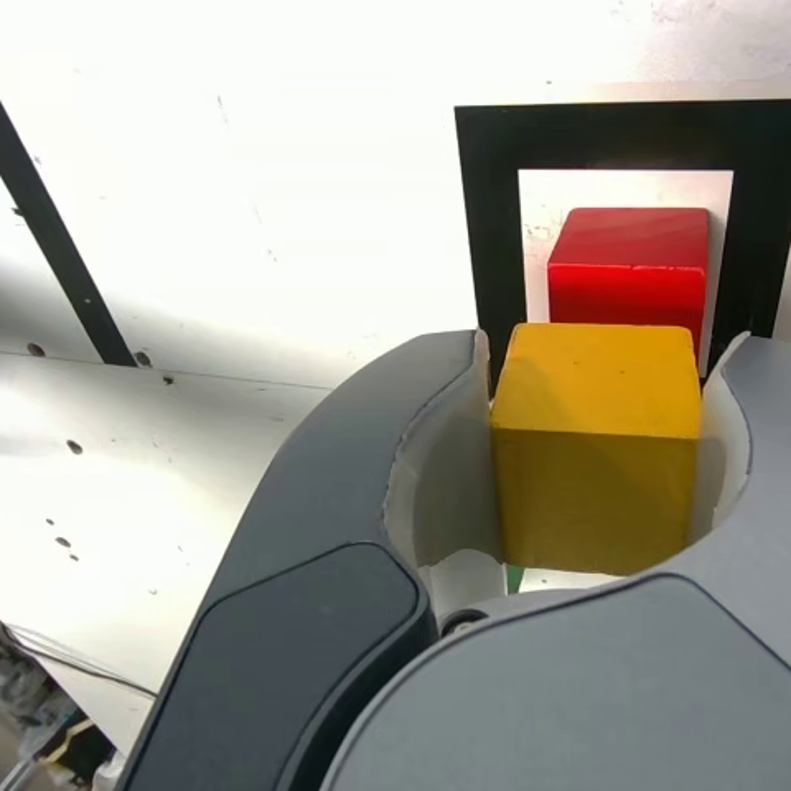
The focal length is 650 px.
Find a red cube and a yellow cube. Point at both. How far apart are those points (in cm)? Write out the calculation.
Red cube: at (630, 282), depth ≈ 16.1 cm
Yellow cube: at (595, 439), depth ≈ 11.6 cm
Difference across the image ≈ 4.0 cm
Depth difference = 16.1 - 11.6 = 4.5 cm
Distance = sqrt(difference across the image^2 + depth difference^2) = sqrt(4.0^2 + 4.5^2) = 6.0 cm
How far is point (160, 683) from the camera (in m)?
0.536
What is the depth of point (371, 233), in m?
0.218
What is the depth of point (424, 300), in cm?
22.9
